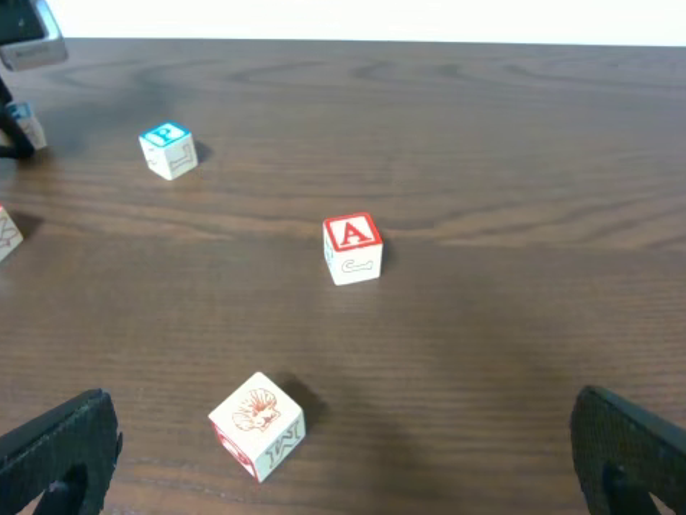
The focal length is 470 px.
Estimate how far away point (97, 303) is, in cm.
28.5
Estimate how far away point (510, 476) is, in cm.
21.4
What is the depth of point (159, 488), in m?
0.21
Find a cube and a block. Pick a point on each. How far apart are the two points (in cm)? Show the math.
Cube: at (352, 243), depth ≈ 27.8 cm
Block: at (260, 427), depth ≈ 20.1 cm
Offset across the image ≈ 9.1 cm
Depth offset = 27.8 - 20.1 = 7.7 cm
Straight-line distance = sqrt(offset across the image^2 + depth offset^2) = sqrt(9.1^2 + 7.7^2) = 11.9 cm
